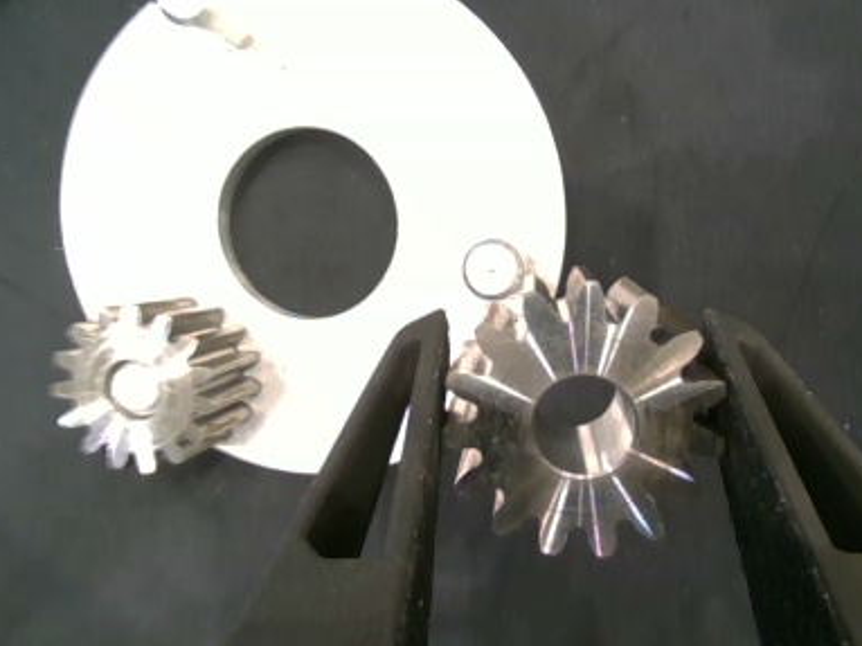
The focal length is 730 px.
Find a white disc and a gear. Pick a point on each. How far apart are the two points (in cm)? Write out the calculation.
White disc: pixel (372, 64), depth ~ 18.7 cm
Gear: pixel (163, 390), depth ~ 17.7 cm
Offset in the image plane ~ 9.7 cm
Depth offset = 18.7 - 17.7 = 1.0 cm
Total distance = sqrt(offset in the image plane**2 + depth offset**2) = sqrt(9.7**2 + 1.0**2) = 9.8 cm
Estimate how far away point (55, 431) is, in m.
0.220
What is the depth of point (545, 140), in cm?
18.6
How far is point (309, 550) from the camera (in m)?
0.077
